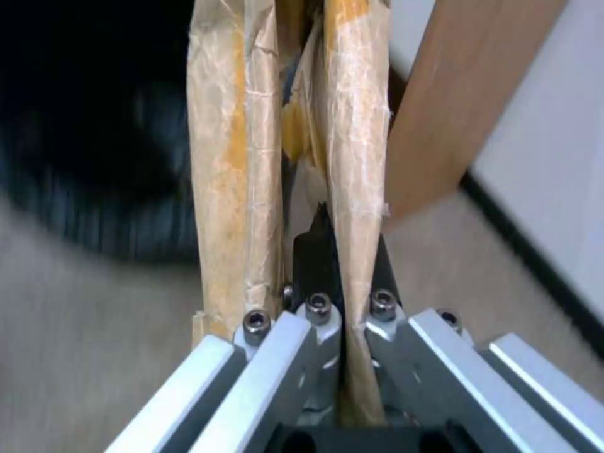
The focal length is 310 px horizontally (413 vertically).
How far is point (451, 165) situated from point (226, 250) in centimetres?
63.9

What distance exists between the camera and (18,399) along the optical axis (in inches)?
16.10

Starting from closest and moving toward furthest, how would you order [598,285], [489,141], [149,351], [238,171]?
[238,171] → [149,351] → [598,285] → [489,141]

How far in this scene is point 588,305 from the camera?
58.7cm

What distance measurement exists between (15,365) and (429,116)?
68.2 cm

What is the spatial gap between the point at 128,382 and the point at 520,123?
787 millimetres

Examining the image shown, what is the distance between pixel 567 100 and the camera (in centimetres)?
53.7

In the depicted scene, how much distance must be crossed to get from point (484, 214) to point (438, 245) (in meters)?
0.150

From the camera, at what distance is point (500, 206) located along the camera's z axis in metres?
0.690

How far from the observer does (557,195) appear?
588 millimetres

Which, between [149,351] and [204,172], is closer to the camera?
[204,172]

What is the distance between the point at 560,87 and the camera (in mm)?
541

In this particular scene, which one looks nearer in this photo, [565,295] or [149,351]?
[149,351]

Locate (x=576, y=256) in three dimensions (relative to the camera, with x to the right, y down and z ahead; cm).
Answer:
(52.9, 4.2, 58.6)

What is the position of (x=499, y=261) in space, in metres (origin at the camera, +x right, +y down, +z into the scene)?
(0.447, 0.058, 0.687)

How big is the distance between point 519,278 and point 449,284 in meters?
0.179

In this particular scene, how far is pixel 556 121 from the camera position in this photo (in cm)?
56.0

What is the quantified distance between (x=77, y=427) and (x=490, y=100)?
78.1cm

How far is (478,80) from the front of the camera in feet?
1.687

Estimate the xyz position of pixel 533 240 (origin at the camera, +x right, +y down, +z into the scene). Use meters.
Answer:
(0.494, 0.020, 0.646)

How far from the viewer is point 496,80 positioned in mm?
544

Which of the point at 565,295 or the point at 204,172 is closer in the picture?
the point at 204,172

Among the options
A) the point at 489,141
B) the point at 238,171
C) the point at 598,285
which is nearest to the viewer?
the point at 238,171
